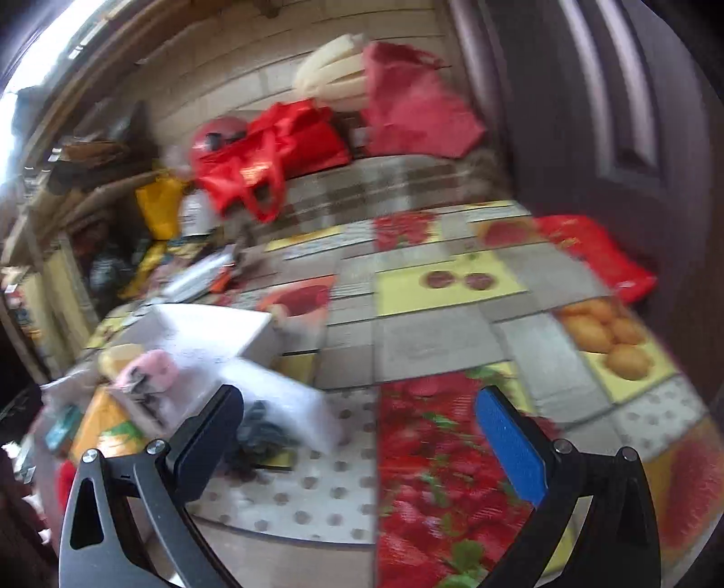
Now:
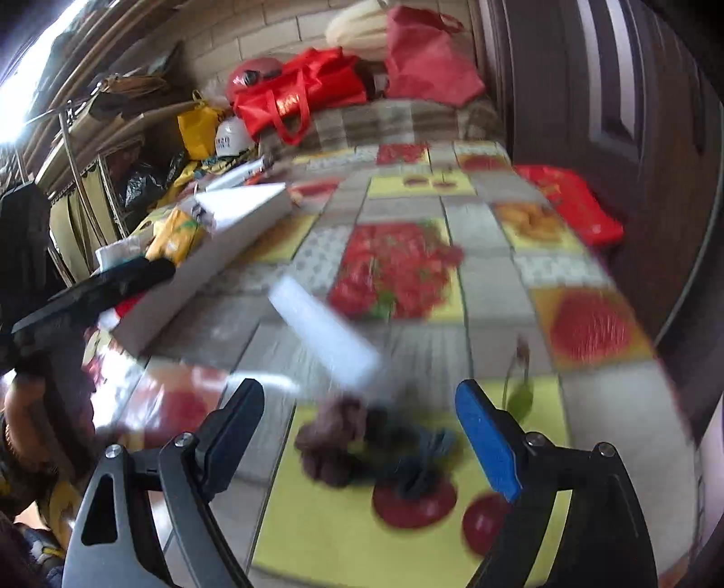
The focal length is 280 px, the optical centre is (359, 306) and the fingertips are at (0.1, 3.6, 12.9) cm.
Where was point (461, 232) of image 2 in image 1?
[542, 382]
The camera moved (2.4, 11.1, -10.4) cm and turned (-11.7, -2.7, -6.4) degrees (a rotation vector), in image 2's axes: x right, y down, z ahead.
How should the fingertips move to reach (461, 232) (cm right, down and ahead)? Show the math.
Match in image 1: (542, 382)
Lens distortion: too large to triangulate
Depth by eye ≈ 26.6 cm
Right of the camera ≈ 10.5 cm
Down from the camera ≈ -7.5 cm
From the fingertips = (right, down, depth) − fingertips = (10.5, -7.5, 26.6) − (0.1, 3.6, 12.9) = (10.4, -11.1, 13.7) cm
Between the fingers? no
